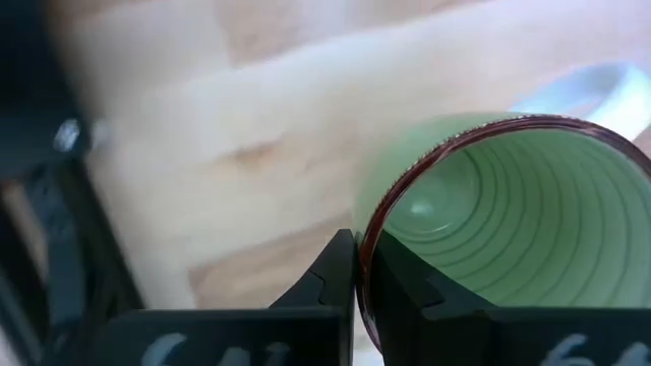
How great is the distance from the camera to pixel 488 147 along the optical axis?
143mm

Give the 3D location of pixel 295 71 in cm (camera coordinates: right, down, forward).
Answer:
(-1.8, -6.3, 18.2)

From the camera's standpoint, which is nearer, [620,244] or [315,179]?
[620,244]

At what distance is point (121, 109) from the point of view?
185 mm

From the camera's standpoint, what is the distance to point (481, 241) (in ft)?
0.473

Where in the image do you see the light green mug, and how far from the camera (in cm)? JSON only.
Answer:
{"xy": [498, 229], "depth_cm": 14.1}

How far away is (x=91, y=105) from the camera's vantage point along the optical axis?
0.604 ft

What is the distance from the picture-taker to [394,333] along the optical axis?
0.073 metres

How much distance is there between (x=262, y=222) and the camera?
20.5 cm

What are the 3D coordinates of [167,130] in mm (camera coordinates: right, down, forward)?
(-93, -32, 189)

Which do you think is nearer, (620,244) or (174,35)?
(620,244)

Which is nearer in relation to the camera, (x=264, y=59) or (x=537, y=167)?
(x=537, y=167)

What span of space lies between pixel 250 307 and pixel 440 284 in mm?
187

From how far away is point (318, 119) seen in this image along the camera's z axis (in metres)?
0.189

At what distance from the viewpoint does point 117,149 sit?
0.627 ft

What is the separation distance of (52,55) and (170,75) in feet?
0.183

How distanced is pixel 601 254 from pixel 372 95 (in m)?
0.126

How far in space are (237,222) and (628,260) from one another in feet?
0.601
